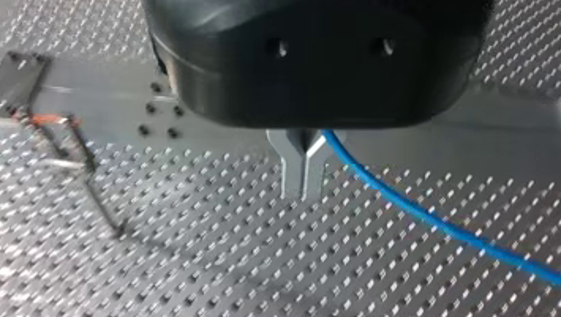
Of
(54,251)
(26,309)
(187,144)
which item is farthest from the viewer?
(187,144)

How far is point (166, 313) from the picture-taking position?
392 mm

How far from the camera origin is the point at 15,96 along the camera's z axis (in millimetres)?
510

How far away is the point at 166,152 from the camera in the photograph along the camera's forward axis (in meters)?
0.484

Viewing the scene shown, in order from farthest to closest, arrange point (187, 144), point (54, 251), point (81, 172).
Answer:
point (187, 144), point (54, 251), point (81, 172)

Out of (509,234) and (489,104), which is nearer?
(509,234)

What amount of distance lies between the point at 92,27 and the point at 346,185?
0.365 metres

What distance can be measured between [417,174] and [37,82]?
16.46 inches

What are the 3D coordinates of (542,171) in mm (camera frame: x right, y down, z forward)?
(260, 13, 487)

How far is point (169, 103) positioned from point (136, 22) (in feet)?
0.461

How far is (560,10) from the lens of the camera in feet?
2.064

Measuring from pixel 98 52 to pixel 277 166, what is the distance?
10.21 inches

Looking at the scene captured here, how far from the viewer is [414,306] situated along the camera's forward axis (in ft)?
1.325

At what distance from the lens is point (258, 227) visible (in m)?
0.439

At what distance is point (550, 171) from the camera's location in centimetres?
48.7

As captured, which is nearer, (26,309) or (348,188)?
(26,309)

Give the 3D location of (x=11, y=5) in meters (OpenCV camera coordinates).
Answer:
(-0.338, -0.193, 0.599)

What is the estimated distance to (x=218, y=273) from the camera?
0.413 metres

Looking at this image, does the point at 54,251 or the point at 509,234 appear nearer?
the point at 54,251

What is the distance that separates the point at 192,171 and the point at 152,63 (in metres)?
0.158

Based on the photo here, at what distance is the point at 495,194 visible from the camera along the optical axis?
468 millimetres

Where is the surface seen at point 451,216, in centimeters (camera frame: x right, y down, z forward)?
(15.9, 5.5, 45.3)

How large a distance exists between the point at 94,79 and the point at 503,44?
48.1cm
